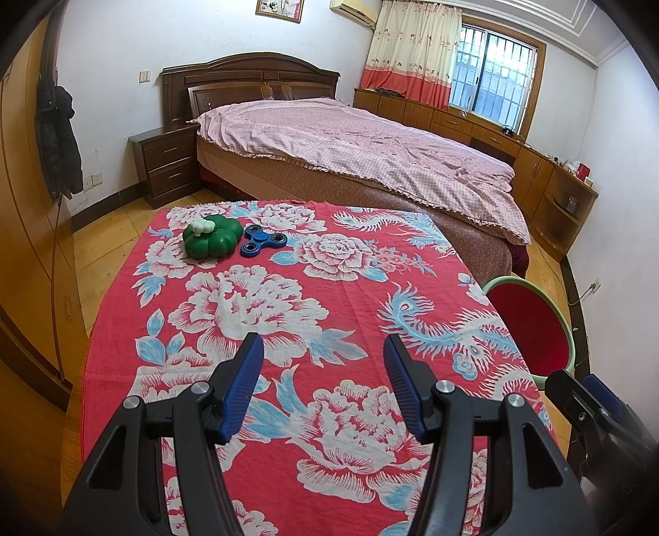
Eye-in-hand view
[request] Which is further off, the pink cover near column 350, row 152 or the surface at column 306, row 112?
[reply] surface at column 306, row 112
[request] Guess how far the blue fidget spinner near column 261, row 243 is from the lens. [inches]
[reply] 14.2
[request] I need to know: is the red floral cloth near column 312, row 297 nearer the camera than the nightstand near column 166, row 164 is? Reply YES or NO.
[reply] YES
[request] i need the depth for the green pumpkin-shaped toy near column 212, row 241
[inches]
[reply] 12.8
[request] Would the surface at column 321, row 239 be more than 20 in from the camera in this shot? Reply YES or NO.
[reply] NO
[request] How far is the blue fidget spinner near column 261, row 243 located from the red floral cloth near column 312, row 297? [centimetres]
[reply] 12.1
